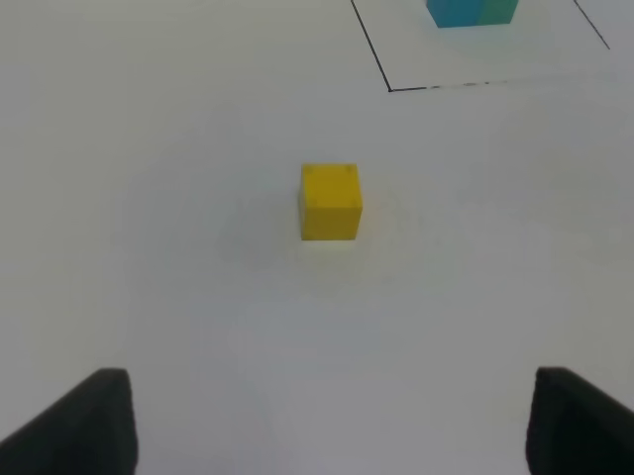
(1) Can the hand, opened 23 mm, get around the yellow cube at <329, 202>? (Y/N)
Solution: N
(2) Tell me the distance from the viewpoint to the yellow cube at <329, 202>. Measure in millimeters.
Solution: around 412 mm
